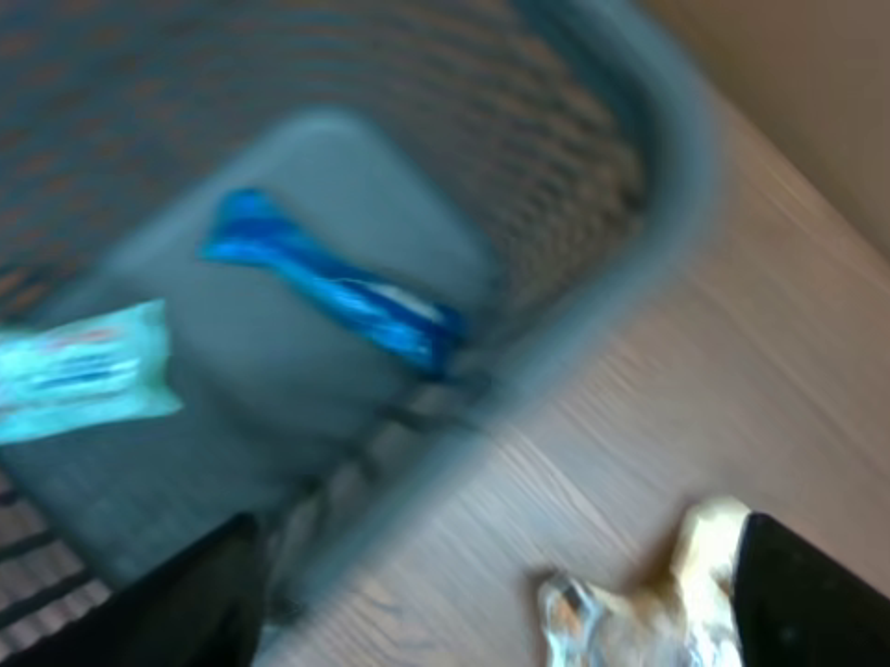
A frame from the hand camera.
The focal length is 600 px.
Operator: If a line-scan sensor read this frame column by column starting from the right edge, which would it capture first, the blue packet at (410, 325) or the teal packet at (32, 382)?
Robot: The blue packet.
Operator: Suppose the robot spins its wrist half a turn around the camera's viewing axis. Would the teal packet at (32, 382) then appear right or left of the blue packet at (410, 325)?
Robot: Right.
